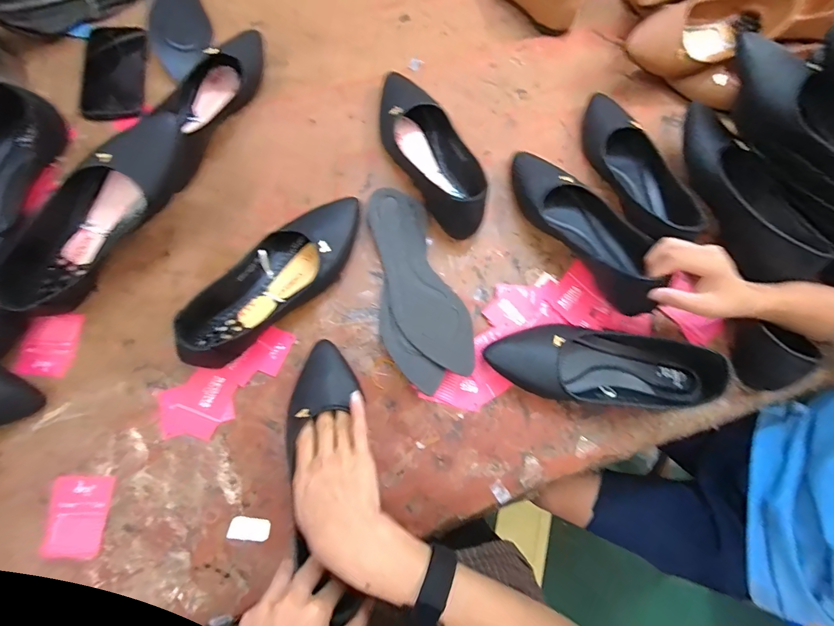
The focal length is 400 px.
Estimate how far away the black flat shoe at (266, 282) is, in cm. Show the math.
Edges: (177, 354), (359, 214)
True span parallel to the image plane ~ 27.1 cm
Span in the image = sqrt((359 - 177)**2 + (354 - 214)**2) = 230 px
Depth = focal length * true span / span in the image = 400 * 27.1 / 230 = 47.1 cm
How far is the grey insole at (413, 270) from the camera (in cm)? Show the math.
Edges: (381, 188), (463, 376)
True span parallel to the image plane ~ 25.4 cm
Span in the image = sqrt((463 - 381)**2 + (376 - 188)**2) = 205 px
Depth = focal length * true span / span in the image = 400 * 25.4 / 205 = 49.6 cm
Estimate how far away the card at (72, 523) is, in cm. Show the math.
Edges: (85, 475), (68, 559)
True span parallel to the image plane ~ 8.9 cm
Span in the image = sqrt((85 - 68)**2 + (559 - 475)**2) = 86 px
Depth = focal length * true span / span in the image = 400 * 8.9 / 86 = 41.4 cm
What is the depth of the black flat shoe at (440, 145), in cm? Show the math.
Edges: (383, 84), (481, 224)
True span parallel to the image plane ~ 22.6 cm
Span in the image = sqrt((481 - 383)**2 + (224 - 84)**2) = 171 px
Depth = focal length * true span / span in the image = 400 * 22.6 / 171 = 52.9 cm
